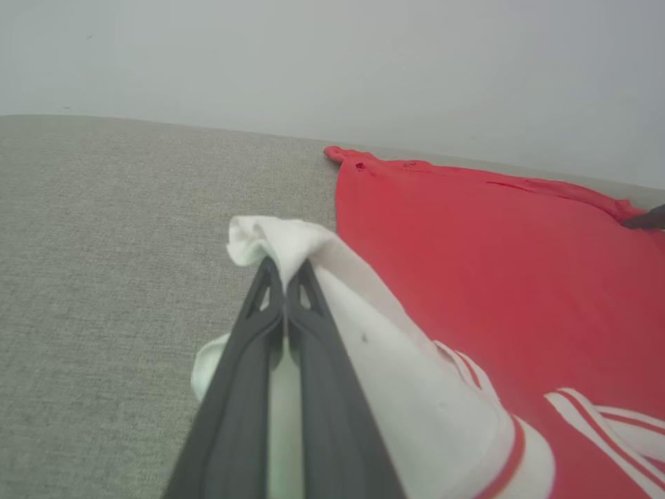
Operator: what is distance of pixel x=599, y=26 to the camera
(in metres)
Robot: That's 0.50 metres.
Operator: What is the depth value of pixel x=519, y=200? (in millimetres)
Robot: Its depth is about 332 millimetres.
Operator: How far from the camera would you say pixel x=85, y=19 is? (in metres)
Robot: That's 0.43 metres.
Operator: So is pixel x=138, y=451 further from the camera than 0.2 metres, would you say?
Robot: No.
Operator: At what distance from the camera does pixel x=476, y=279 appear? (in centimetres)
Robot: Looks like 24 centimetres.
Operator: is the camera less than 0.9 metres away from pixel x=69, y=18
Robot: Yes.
